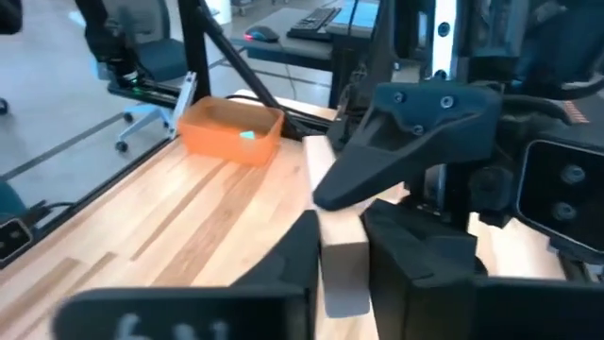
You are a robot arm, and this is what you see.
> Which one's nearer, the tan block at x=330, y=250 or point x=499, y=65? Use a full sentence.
Comparing the tan block at x=330, y=250 and point x=499, y=65, the smaller distance from the camera belongs to the tan block at x=330, y=250.
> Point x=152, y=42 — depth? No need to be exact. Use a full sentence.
From where the picture was taken, point x=152, y=42 is about 2.0 m away.
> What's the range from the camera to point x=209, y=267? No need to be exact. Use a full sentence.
Seen from the camera, point x=209, y=267 lies at a depth of 0.4 m.
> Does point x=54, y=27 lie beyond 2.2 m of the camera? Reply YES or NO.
YES.
